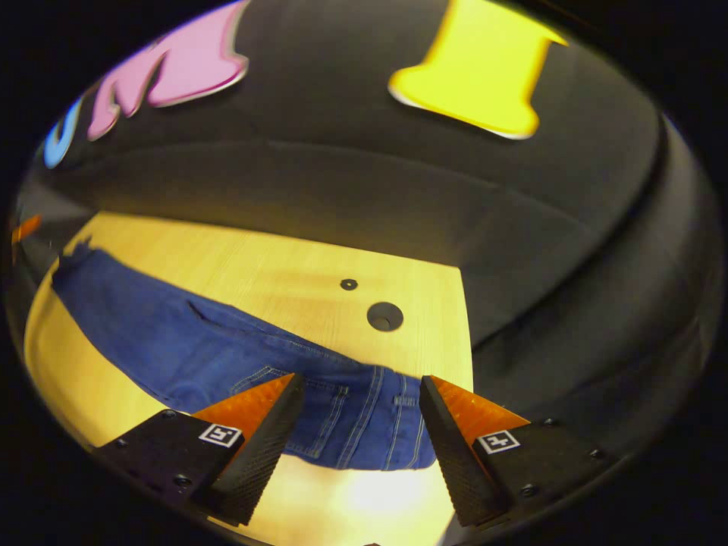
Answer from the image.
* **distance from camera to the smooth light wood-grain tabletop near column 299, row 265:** 39.1 cm
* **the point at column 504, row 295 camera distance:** 45.7 cm
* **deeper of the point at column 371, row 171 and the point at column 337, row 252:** the point at column 337, row 252
